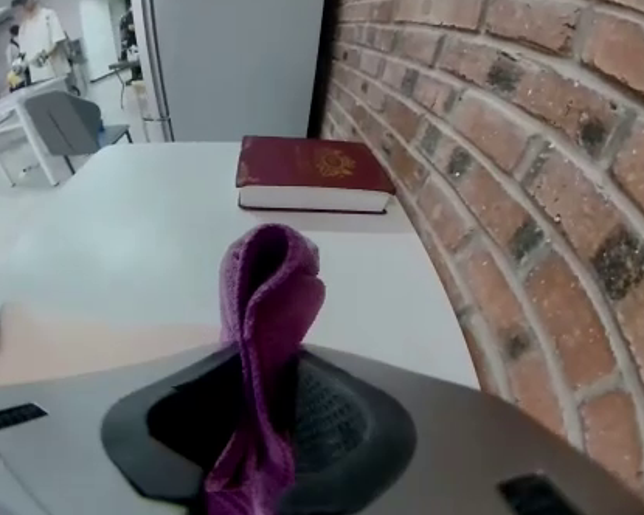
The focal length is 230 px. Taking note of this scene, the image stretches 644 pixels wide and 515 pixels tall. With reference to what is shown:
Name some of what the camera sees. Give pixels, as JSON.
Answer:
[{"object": "cloth", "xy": [266, 290]}, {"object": "brick wall", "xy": [537, 135]}]

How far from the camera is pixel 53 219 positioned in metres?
0.208

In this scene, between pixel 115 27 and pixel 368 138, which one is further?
pixel 115 27

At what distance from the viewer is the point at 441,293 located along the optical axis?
11.67 inches

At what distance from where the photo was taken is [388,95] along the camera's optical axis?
395 mm

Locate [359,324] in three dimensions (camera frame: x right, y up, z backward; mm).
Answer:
(40, -70, -248)

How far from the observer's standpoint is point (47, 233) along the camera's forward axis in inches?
7.59

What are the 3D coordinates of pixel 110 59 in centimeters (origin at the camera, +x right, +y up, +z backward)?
(-354.9, 351.8, -213.4)

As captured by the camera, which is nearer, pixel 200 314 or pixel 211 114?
pixel 200 314

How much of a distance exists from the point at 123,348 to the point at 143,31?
82.8 cm

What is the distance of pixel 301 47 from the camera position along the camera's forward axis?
54.6cm

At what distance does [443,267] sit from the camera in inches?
12.37

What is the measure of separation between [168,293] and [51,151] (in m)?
1.531

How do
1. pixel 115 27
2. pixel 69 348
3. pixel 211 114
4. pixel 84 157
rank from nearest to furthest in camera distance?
pixel 69 348 → pixel 211 114 → pixel 84 157 → pixel 115 27

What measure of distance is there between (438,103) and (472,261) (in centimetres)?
21.6

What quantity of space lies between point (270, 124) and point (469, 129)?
0.673 m

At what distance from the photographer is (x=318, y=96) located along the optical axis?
0.795 m

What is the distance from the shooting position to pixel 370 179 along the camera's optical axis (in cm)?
34.1
